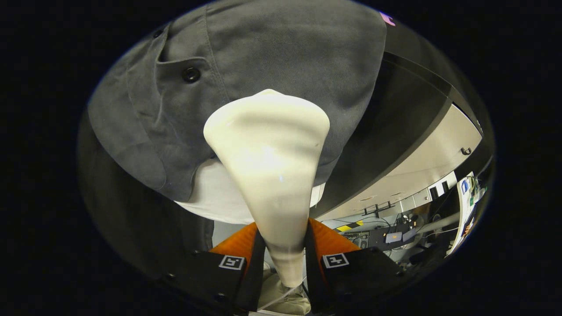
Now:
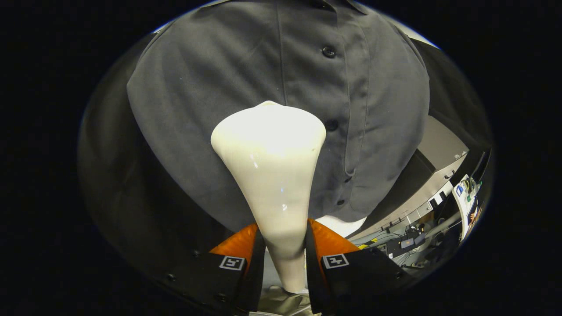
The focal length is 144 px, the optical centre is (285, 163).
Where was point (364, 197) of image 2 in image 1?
hidden
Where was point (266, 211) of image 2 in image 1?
moved
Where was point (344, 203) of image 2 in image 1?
hidden
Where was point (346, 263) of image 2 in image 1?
on the gripper
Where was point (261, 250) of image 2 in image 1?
on the gripper
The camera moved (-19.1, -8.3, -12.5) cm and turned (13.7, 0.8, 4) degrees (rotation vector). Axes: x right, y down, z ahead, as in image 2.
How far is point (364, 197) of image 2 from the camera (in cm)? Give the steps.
In image 1: hidden, so can't triangulate
Depth ≈ 28.4 cm
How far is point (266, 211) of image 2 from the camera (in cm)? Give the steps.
In image 1: it moved, so can't triangulate
Depth ≈ 11.3 cm
